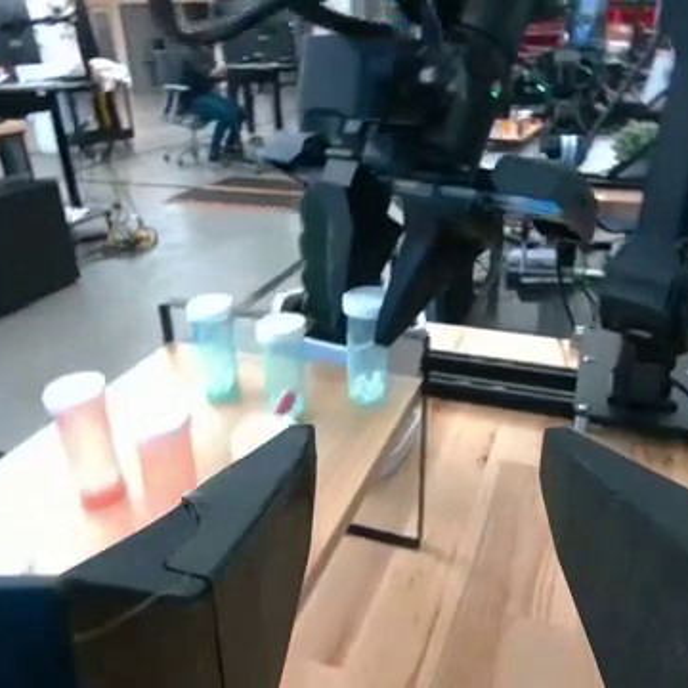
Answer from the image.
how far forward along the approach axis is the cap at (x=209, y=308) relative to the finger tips 259 millimetres
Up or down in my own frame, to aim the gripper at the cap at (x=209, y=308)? Down
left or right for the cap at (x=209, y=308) Left
